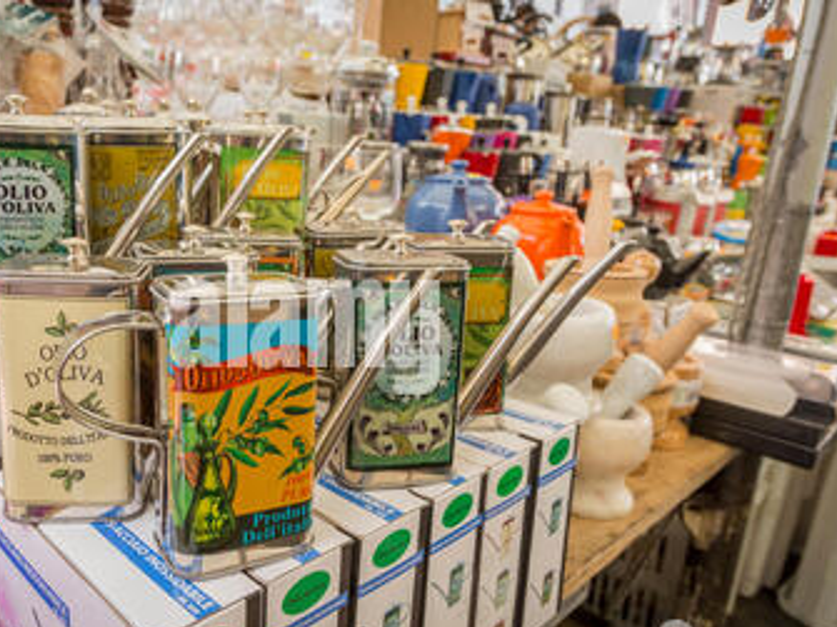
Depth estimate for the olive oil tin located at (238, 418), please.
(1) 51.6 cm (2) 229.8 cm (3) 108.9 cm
1
